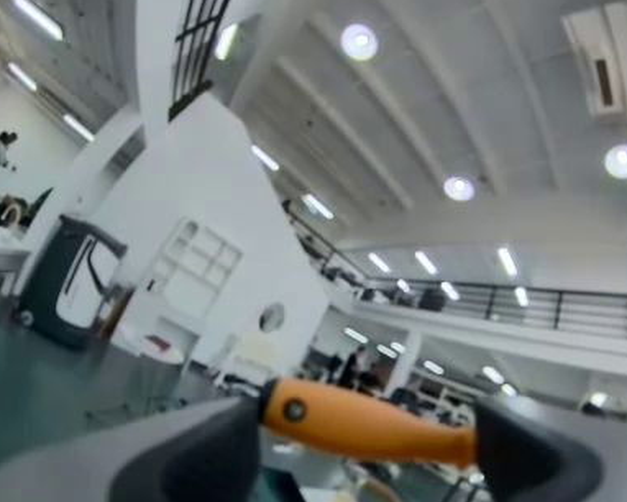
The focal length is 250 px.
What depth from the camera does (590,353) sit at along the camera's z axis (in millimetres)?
1764

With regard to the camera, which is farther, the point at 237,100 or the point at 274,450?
the point at 237,100

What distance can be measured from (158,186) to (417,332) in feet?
16.517

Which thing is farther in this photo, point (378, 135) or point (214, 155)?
point (378, 135)

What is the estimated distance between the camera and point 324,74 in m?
5.086

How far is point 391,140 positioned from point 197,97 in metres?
4.289

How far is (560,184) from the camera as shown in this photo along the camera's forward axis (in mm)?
3456

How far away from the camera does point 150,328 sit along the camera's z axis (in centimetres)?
265.2

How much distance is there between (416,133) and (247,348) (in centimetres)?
546.9

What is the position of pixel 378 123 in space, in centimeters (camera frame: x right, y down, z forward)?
(144.2, -308.8, 551.4)

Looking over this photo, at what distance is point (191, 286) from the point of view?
331.8 cm

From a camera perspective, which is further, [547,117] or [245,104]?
[245,104]

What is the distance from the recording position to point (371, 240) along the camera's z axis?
7.841 m

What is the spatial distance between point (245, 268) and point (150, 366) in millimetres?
1832

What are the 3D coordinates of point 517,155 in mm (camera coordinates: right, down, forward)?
(4054, -2135, 3888)

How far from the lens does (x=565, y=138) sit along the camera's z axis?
9.424 feet

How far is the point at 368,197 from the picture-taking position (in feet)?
25.729

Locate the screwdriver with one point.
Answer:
(363, 425)
